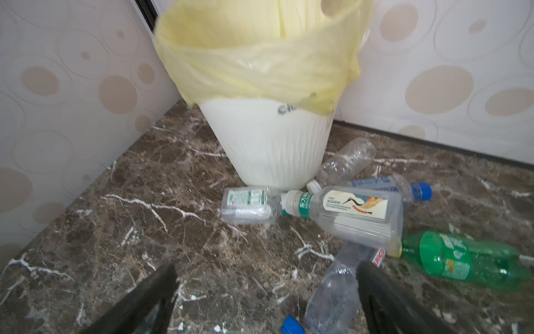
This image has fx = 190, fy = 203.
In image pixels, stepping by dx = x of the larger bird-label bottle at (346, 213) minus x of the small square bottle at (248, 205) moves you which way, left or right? right
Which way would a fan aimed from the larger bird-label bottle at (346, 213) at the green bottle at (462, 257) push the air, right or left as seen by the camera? right
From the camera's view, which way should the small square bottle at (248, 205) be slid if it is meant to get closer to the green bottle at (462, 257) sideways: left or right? right
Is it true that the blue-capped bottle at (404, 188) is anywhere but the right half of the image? no
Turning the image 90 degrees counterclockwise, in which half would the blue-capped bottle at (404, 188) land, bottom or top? top
